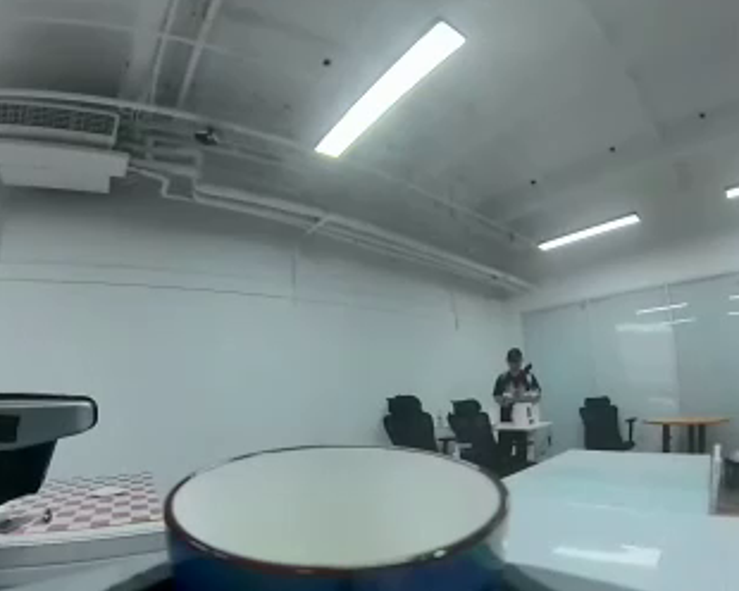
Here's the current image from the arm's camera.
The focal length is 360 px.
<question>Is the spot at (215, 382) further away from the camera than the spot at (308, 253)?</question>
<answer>No</answer>
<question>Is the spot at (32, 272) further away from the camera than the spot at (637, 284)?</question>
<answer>No</answer>
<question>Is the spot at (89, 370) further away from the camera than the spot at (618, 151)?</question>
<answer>No</answer>
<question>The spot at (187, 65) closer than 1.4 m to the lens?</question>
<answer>No</answer>
